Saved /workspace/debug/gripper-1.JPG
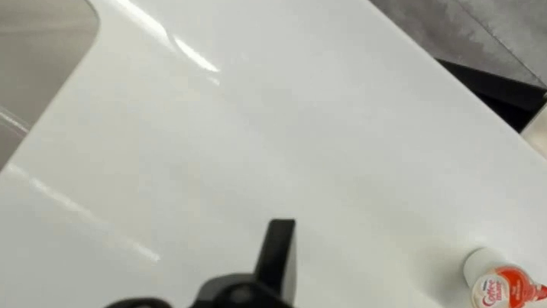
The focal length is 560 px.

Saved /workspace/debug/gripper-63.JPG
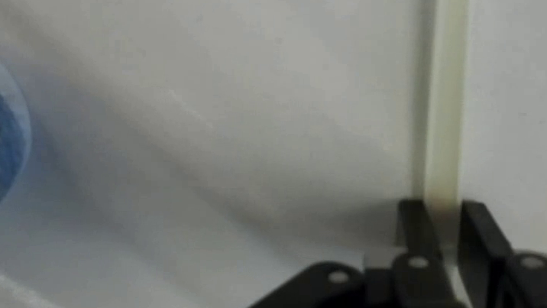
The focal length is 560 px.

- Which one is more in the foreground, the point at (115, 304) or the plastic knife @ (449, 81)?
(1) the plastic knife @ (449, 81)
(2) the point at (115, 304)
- (1) the plastic knife @ (449, 81)
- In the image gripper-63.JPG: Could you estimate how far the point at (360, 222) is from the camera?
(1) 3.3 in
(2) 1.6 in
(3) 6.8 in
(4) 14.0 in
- (3) 6.8 in
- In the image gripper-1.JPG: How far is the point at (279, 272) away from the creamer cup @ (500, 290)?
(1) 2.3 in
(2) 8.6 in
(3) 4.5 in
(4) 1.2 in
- (2) 8.6 in
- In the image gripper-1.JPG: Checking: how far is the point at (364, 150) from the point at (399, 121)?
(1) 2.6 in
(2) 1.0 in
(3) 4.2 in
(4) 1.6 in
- (2) 1.0 in
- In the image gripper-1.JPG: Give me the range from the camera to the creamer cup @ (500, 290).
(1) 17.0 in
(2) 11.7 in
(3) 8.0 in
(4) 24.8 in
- (2) 11.7 in
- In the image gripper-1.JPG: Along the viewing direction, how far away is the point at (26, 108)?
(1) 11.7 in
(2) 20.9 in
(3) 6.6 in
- (1) 11.7 in
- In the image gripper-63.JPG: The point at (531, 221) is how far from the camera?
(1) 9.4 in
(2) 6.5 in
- (2) 6.5 in
